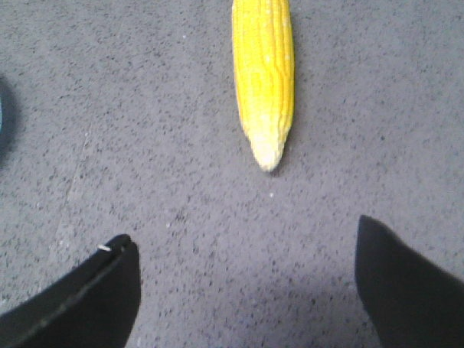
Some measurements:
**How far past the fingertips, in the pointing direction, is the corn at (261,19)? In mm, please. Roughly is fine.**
227

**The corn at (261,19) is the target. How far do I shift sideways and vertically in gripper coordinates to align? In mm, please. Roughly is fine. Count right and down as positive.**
[11, -67]

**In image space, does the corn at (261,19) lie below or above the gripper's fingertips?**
above

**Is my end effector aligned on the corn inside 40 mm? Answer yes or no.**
no

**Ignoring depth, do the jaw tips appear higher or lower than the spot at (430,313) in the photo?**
higher

